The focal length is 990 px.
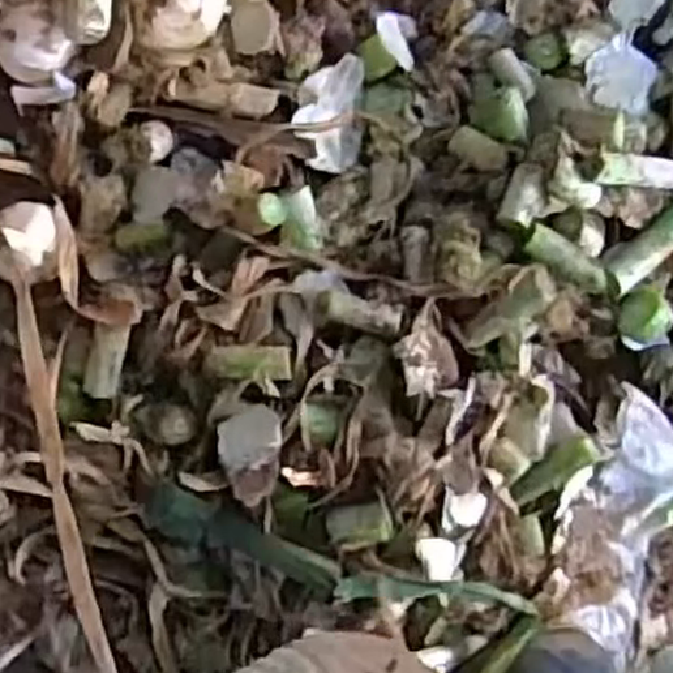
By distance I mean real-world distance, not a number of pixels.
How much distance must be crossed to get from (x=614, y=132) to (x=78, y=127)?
0.23 metres

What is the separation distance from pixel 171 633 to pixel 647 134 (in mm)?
303

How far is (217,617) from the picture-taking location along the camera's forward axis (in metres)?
0.43

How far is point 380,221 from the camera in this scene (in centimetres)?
42.2

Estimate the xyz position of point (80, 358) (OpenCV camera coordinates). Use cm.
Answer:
(-10.9, 0.9, 42.2)

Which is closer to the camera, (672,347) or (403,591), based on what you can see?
(403,591)

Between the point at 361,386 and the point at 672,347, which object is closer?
the point at 361,386

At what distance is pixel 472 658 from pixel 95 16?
29.8 centimetres

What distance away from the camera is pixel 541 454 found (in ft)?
1.37

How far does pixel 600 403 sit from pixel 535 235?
0.303ft

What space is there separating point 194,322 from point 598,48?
8.47 inches

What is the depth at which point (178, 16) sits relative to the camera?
0.39m

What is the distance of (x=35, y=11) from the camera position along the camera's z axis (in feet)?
1.23

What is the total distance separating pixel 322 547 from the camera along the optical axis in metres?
0.41

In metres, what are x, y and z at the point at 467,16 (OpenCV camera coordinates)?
(0.059, -0.144, 0.439)

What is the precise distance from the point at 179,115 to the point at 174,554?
0.612 ft

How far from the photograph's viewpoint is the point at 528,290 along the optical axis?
40.0 cm

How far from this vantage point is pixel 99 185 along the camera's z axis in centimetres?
41.3

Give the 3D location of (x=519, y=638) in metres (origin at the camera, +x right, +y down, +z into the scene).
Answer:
(0.074, 0.121, 0.409)

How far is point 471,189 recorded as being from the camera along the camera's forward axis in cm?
41.6
